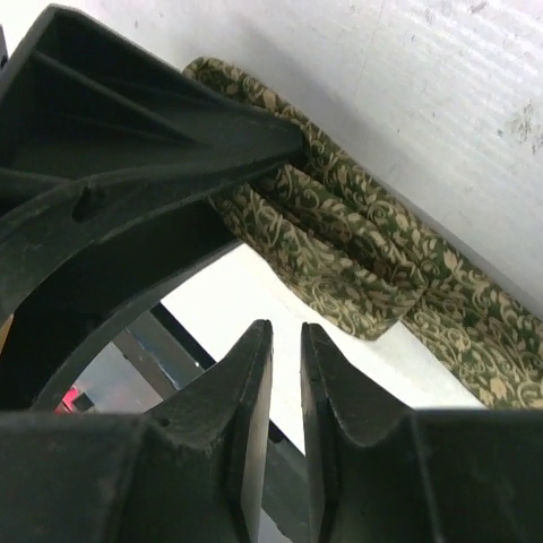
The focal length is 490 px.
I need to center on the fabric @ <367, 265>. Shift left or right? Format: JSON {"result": "right"}
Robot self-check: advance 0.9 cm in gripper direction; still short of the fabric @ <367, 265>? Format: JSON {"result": true}
